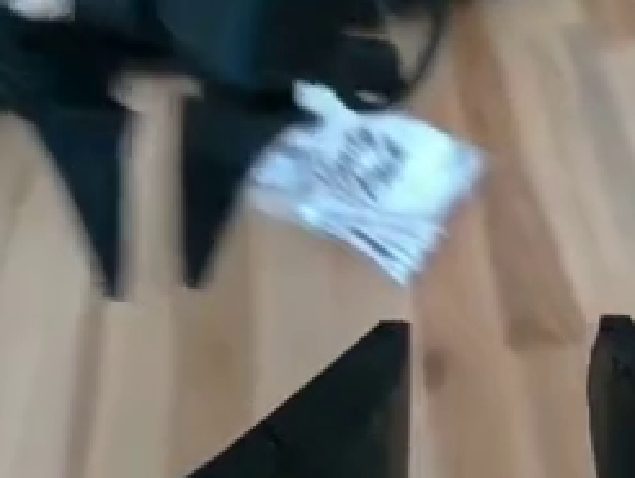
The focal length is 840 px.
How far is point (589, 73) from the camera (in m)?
0.494
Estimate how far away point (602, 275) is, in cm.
41.4
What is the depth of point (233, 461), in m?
0.069
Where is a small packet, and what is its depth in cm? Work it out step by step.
Location: (365, 174)
Opposite edges: (333, 236), (396, 114)
Size in pixels = √((396 − 333)² + (236 − 114)²) = 137 px
Actual size ≈ 8.1 cm
Depth = focal length × actual size ÷ size in pixels = 840 × 8.1 ÷ 137 = 49.7 cm
